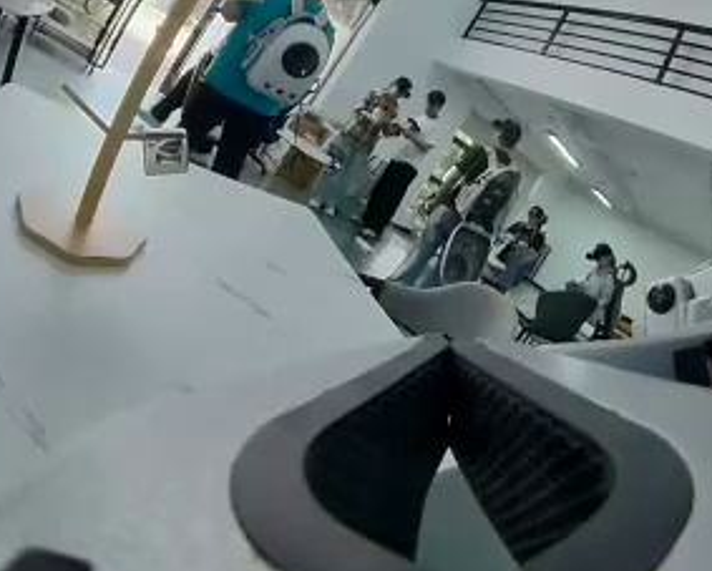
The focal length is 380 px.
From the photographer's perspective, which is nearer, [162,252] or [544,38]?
[162,252]

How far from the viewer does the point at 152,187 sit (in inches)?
24.12

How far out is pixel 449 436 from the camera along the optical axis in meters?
0.117

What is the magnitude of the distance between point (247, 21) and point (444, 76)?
13.002 feet

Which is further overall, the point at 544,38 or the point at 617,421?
the point at 544,38

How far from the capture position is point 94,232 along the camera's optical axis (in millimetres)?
424

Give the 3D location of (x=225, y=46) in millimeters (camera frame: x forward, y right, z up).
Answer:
(1569, -680, 1071)

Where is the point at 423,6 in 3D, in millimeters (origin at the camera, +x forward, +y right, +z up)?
(3898, 743, 3512)

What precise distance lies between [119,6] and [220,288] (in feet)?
13.333

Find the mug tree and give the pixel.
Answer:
(101, 144)

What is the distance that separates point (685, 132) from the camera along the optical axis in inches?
91.78

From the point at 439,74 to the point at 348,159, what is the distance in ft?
7.697

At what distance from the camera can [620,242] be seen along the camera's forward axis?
490.6 cm

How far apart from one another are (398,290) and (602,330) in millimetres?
1848

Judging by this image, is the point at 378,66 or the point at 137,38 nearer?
the point at 137,38

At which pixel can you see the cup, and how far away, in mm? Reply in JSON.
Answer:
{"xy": [164, 154], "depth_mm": 422}

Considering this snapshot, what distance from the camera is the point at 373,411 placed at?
0.287ft

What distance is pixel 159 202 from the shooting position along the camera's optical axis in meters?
0.591

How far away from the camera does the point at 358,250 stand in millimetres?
3734
